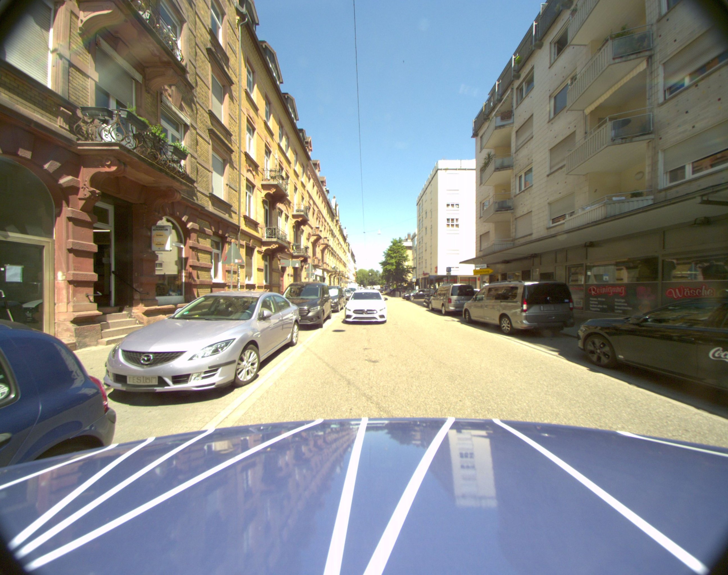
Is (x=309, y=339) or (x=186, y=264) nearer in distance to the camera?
(x=309, y=339)

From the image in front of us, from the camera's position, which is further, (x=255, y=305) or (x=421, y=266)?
(x=421, y=266)

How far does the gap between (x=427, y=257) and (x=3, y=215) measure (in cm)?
4131

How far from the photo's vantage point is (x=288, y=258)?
840 inches

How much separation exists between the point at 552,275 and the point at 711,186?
7.62 m

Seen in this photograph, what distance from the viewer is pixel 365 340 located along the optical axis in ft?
26.2

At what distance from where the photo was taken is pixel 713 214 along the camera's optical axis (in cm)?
664

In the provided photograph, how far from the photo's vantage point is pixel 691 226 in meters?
7.68

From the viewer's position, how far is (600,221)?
913 centimetres

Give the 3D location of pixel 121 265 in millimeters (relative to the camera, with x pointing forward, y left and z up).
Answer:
(7021, 6711, 678)

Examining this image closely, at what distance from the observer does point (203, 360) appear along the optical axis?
3.19m

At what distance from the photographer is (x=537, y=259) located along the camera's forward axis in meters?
14.6

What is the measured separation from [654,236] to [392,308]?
1355cm

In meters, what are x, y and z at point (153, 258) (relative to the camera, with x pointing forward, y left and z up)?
(8.75, 7.26, 1.10)

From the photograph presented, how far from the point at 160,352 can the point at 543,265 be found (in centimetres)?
1673

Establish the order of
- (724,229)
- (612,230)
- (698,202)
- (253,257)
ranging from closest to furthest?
(698,202), (724,229), (612,230), (253,257)

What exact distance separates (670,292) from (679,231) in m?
1.94

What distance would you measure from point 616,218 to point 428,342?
7681mm

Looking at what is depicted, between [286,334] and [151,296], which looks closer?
[286,334]

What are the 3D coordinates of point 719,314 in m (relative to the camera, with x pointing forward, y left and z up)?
(3.47, -4.80, -0.33)

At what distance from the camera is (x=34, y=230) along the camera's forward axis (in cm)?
545

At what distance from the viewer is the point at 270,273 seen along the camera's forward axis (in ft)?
57.2

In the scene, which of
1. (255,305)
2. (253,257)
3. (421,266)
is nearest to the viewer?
(255,305)
